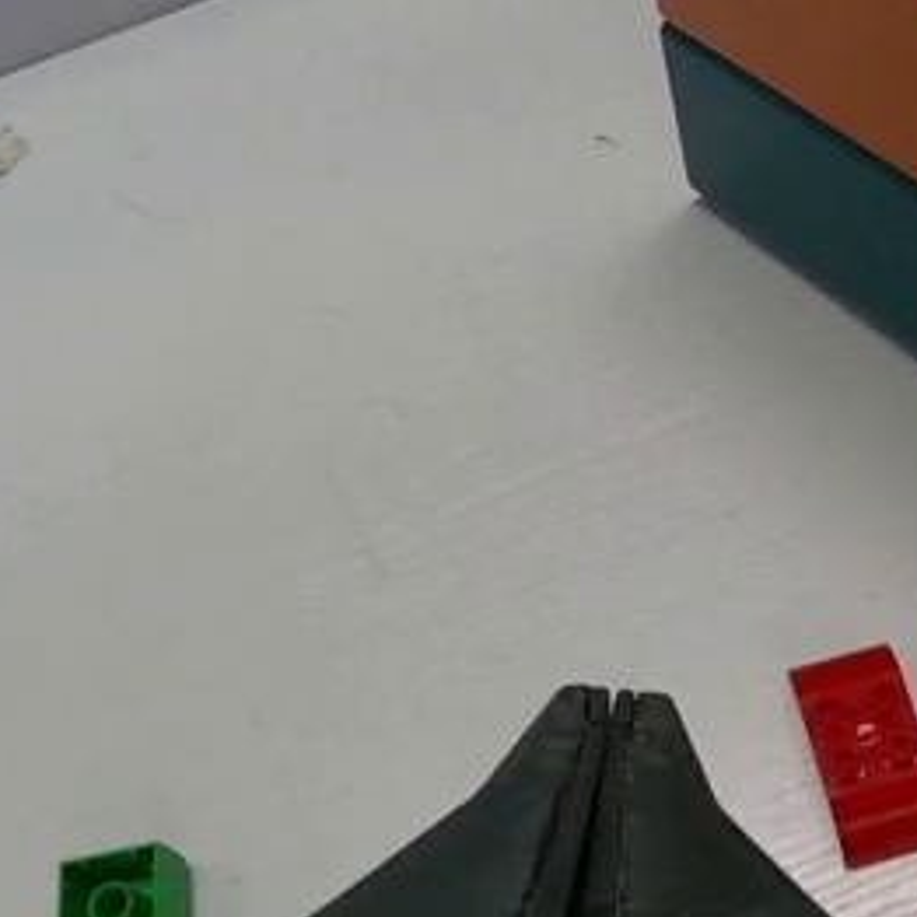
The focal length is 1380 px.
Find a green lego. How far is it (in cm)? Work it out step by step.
Location: (117, 894)
Edge pixels: (61, 892), (190, 892)
Size in pixels = 190 − 61 = 129 px
True size ≈ 3.7 cm
Distance from the camera = focal length × true size ÷ size in pixels = 1380 × 3.7 ÷ 129 = 39.6 cm
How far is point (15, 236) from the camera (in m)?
0.56
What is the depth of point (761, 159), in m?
0.45
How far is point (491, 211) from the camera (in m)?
0.53
